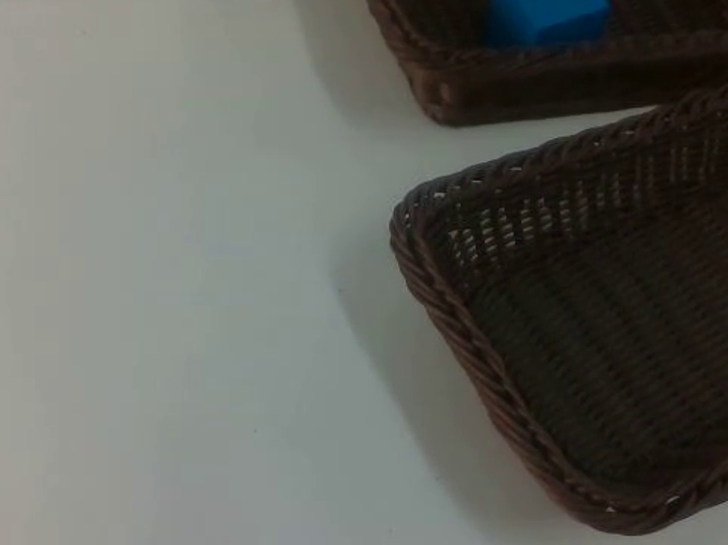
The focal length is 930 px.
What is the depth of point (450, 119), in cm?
54.1
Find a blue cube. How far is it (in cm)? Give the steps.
Pixel: (523, 15)
Edges: (488, 18), (607, 18)
Size in the image = 607 - 488 = 119 px
Physical size ≈ 6.8 cm
Depth = focal length * physical size / size in the image = 930 * 6.8 / 119 = 53.1 cm
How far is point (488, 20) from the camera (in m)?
0.56
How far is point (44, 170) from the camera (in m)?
0.50
